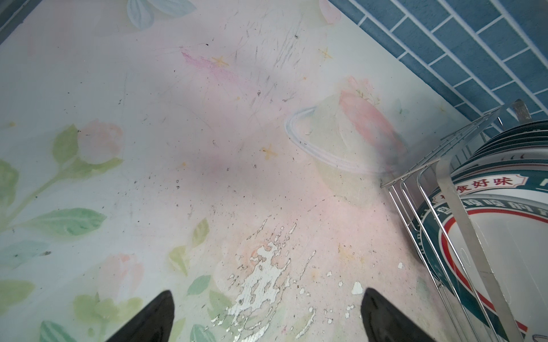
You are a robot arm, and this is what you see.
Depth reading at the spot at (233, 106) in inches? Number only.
10.4
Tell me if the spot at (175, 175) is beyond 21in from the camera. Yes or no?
no
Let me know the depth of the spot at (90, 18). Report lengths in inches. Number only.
8.7
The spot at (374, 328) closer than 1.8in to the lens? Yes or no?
no
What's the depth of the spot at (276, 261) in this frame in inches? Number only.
9.8
